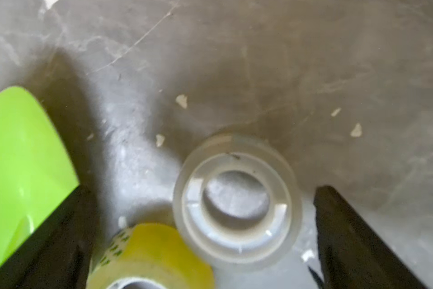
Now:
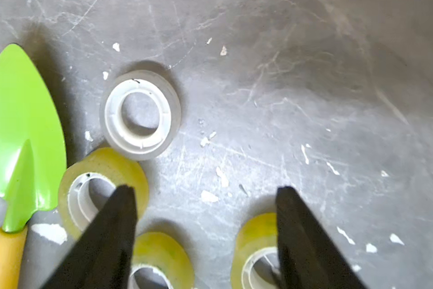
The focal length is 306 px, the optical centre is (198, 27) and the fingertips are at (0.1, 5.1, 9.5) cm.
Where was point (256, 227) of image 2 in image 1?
out of view
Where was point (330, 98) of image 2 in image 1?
out of view
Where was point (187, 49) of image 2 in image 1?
[299, 119]
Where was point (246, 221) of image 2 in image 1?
out of view
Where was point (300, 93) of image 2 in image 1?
out of view
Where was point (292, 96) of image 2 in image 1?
out of view
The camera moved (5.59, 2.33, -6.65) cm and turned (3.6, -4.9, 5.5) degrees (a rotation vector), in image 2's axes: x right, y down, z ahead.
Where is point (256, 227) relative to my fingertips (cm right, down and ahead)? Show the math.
In image 1: out of view, so can't triangulate
Estimated depth ~ 16.3 cm
Right of the camera ~ 3.1 cm
Down from the camera ~ 9.9 cm
Offset = (right, down, depth) - fingertips = (3.1, 9.9, 16.3) - (0.1, 5.1, 9.5) = (3.0, 4.8, 6.8) cm
Would closing now pinch that exact spot? no
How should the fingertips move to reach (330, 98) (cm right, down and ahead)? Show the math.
In image 1: out of view, so can't triangulate
Estimated depth ~ 15.9 cm
Right of the camera ~ 6.8 cm
Down from the camera ~ 3.4 cm
Offset = (right, down, depth) - fingertips = (6.8, 3.4, 15.9) - (0.1, 5.1, 9.5) = (6.7, -1.7, 6.4) cm
Would closing now pinch that exact spot? no
